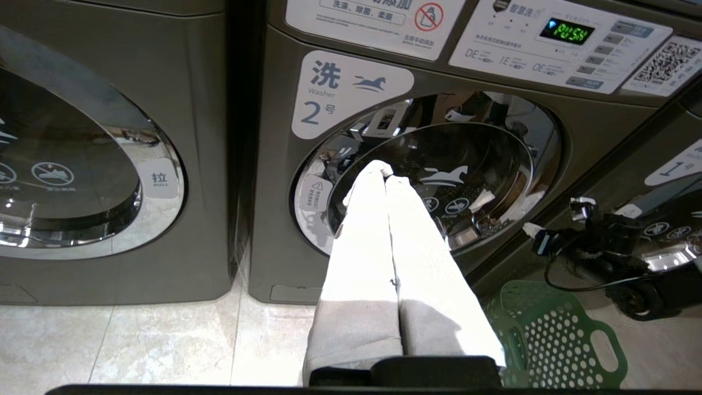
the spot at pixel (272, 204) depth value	73 centimeters
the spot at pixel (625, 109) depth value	58 centimeters
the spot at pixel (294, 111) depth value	55 centimeters
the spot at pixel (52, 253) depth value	75 centimeters
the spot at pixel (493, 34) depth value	45 centimeters
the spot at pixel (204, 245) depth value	85 centimeters
